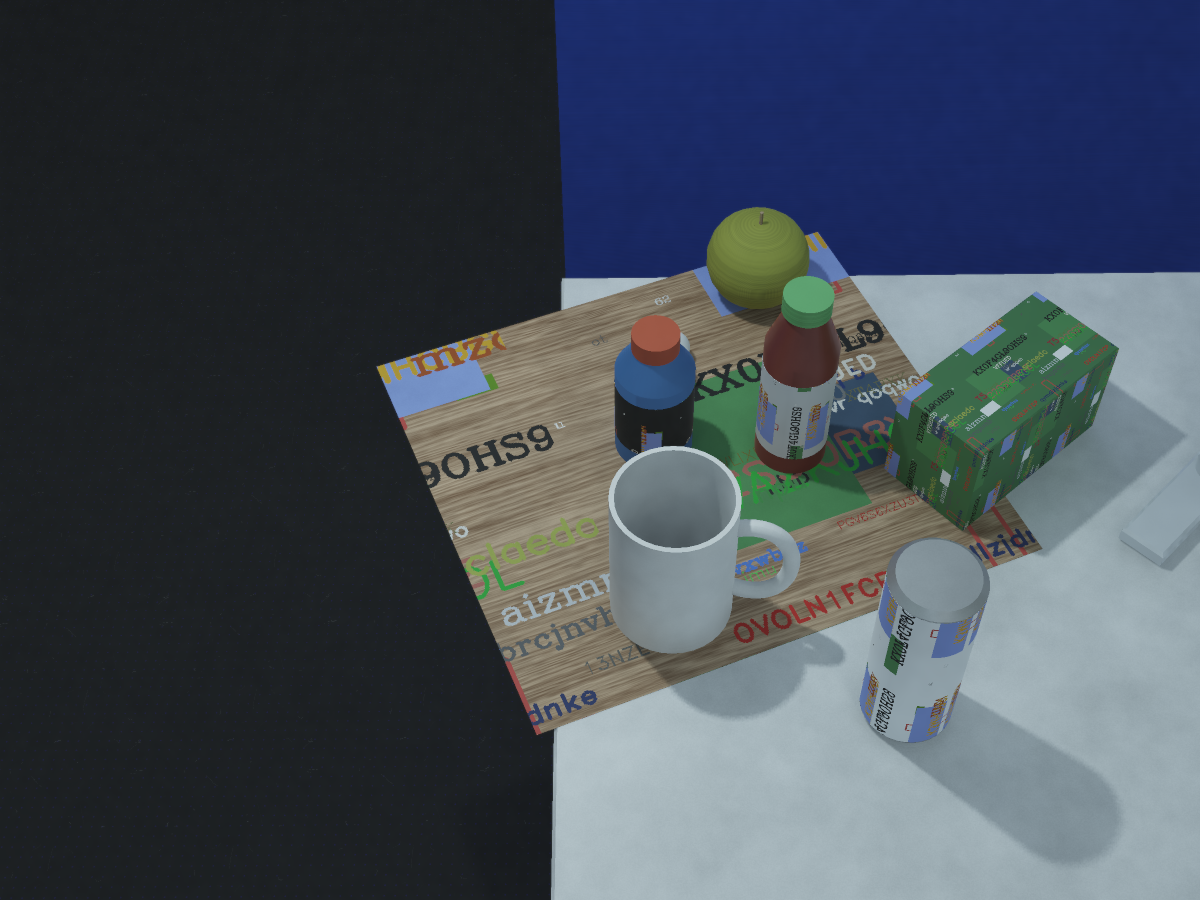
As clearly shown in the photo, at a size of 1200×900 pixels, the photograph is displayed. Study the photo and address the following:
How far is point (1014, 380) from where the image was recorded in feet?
3.277

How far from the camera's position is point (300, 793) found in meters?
1.631

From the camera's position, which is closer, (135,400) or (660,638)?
(660,638)

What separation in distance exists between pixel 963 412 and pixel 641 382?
19.4 cm

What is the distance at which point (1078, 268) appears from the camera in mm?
1613

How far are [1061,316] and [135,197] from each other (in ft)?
4.864

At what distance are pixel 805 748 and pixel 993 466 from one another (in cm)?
20.8

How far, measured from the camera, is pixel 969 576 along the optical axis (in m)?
0.842

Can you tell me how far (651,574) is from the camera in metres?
0.910

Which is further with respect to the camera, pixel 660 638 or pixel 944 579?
pixel 660 638

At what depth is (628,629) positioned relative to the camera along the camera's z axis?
3.183 ft

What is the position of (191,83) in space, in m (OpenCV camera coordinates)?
(-0.579, -0.520, 2.323)

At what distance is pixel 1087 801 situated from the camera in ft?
2.980

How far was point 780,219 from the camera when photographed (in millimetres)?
1109

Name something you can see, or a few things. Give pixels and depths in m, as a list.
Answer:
- can [922,638]: 0.844 m
- box [998,409]: 0.985 m

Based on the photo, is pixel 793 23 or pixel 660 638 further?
pixel 793 23

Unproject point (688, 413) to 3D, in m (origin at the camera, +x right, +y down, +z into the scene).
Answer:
(0.056, -0.023, 1.029)

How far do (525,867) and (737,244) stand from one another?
2.432 feet
